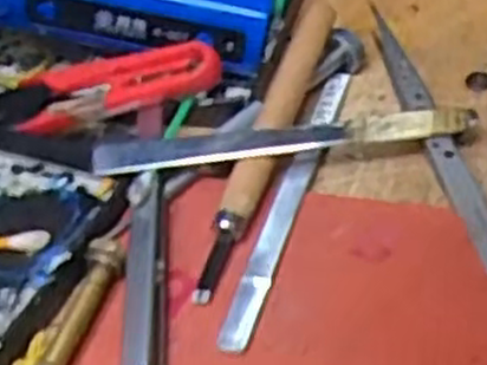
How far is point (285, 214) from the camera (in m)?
0.31
